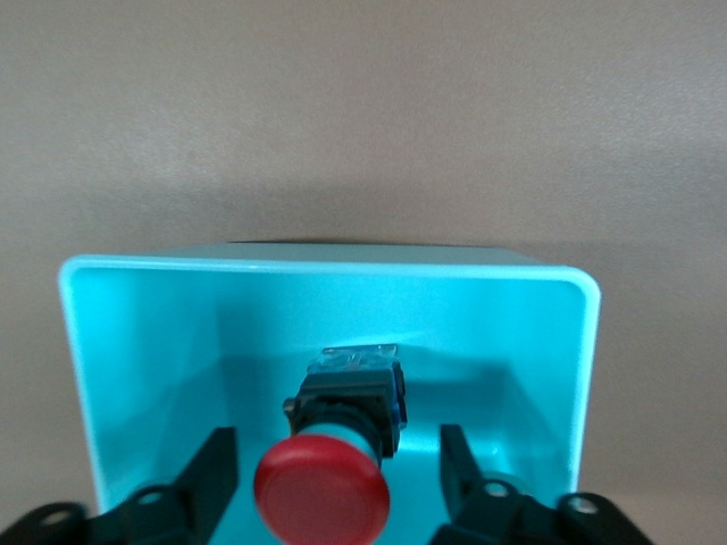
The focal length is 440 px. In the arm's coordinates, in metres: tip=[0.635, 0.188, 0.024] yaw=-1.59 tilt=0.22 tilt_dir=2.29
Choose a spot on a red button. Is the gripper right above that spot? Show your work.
Red button: at (324, 489)
Going straight down, the gripper lands at: (355, 400)
Offset right in the image ≈ 0.008 m (measured parallel to the ground, though from here the point appears left of the landing spot)
Offset up in the image ≈ 0.019 m (measured parallel to the ground, though from here the point appears below the landing spot)
Image right, in the arm's axes = (cos(yaw), sin(yaw)) = (cos(-1.59), sin(-1.59)) = (-0.019, -1.000)
Image up, in the arm's axes = (-sin(yaw), cos(yaw)) = (1.000, -0.019)
Move = offset right × image right + offset up × image up = 0.008 × (-0.019, -1.000) + 0.019 × (1.000, -0.019) = (0.019, -0.008) m
New position = tip + move = (0.635, 0.188) + (0.019, -0.008) = (0.654, 0.180) m
Distance to move = √(0.019² + (-0.008)²) = 0.021 m
Lined up (within 0.02 m)? 0.021 ≥ 0.02, so no
